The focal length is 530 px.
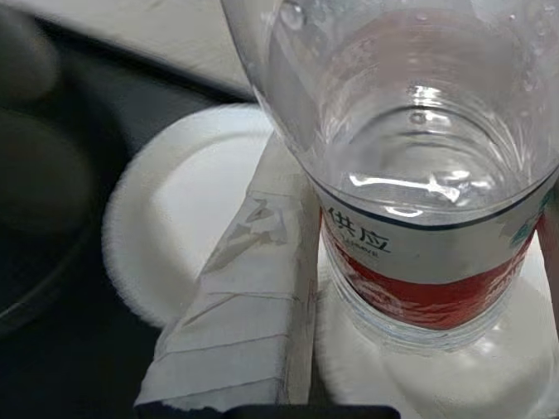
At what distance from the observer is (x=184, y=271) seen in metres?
0.246

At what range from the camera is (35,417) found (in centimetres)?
23.5

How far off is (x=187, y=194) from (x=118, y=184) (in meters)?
0.034

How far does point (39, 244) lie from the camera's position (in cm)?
24.4

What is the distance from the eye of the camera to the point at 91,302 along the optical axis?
0.249 m

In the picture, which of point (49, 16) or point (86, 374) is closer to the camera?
point (86, 374)

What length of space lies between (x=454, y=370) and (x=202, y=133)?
15.6 centimetres

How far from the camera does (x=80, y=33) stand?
1.004 feet

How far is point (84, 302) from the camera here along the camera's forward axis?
249mm

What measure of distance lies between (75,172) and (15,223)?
0.034 m

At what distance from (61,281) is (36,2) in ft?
0.542

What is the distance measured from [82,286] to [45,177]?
0.162 feet

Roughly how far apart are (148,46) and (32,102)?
0.274 feet

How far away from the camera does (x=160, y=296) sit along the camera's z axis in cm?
24.2

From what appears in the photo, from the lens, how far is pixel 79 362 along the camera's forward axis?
0.787 feet

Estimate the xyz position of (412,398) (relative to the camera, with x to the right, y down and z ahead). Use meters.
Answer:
(0.052, 0.073, 0.204)

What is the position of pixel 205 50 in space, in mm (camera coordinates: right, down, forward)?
(-38, -85, 291)

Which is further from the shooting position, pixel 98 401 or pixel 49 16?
pixel 49 16

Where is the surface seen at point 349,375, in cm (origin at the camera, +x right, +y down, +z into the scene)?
(2.8, 6.5, 21.1)

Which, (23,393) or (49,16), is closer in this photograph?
(23,393)

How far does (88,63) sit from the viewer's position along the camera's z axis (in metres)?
0.300
